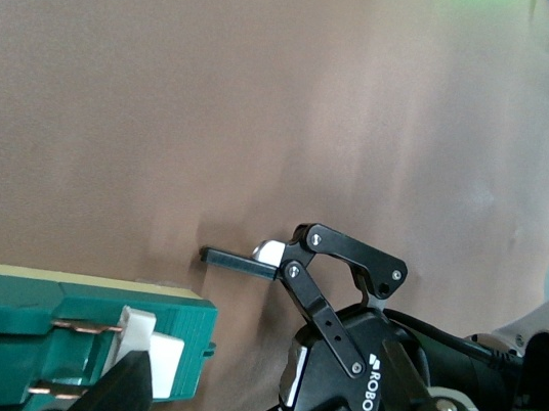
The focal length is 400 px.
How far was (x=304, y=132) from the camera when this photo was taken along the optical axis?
245 millimetres

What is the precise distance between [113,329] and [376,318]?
0.112 meters

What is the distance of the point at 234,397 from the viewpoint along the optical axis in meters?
0.239

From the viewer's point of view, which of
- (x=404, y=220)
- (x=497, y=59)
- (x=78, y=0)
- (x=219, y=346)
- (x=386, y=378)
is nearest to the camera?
(x=386, y=378)

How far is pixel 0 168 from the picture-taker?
154mm

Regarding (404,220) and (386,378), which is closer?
(386,378)

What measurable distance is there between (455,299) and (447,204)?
107 millimetres

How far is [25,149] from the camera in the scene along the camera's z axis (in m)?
0.158

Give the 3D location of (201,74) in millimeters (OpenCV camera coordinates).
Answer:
(-36, -65, 198)

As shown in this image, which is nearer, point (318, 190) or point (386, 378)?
point (386, 378)

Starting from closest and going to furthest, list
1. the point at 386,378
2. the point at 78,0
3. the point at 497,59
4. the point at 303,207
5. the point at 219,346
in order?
the point at 386,378 → the point at 78,0 → the point at 219,346 → the point at 303,207 → the point at 497,59

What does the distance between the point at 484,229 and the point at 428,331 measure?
0.939 ft

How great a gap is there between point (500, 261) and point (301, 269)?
38.2cm

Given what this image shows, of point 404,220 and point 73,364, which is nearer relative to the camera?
point 73,364

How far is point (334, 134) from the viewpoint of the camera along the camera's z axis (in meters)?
0.261

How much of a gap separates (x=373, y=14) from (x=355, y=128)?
0.079 meters

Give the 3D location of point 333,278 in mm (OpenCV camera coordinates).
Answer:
(42, 52, 280)

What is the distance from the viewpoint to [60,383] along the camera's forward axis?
0.458ft

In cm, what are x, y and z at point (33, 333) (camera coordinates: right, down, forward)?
(-7.7, 4.1, 12.8)

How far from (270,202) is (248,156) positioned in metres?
0.032

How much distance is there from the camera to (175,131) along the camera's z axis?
0.637 feet

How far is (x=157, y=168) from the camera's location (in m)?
0.191

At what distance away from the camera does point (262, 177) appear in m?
0.230
